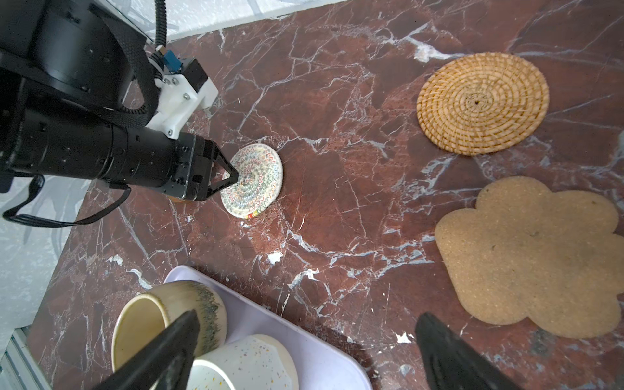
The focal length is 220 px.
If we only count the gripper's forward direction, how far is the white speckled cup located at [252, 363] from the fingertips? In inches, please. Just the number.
1.8
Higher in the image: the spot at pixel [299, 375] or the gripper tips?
the gripper tips
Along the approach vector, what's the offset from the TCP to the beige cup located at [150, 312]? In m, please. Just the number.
0.107
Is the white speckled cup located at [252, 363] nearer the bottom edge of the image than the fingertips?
yes
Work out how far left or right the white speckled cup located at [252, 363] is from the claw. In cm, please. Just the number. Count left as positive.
4.1
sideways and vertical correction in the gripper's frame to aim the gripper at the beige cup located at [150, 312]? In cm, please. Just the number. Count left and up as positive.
17.0, -13.3
